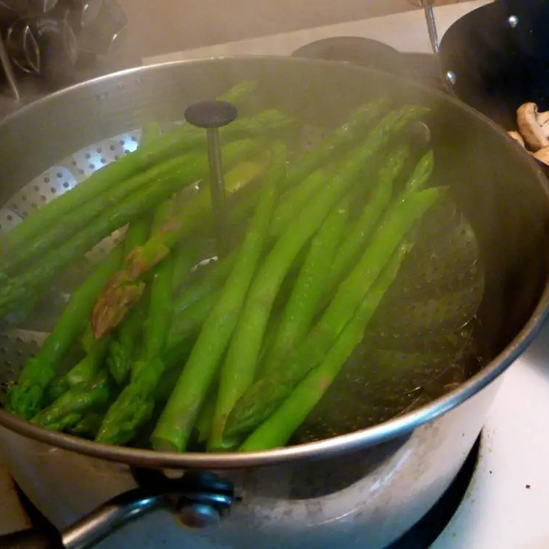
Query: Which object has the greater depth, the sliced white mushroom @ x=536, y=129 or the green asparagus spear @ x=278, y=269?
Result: the sliced white mushroom
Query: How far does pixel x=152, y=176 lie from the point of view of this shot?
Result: 45.9 cm
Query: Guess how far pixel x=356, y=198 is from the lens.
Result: 46.3 cm
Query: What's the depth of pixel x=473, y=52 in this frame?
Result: 52.6 cm
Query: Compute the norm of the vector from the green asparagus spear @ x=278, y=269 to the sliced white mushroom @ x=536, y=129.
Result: 19.8 cm
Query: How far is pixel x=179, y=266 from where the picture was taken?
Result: 43.0 cm
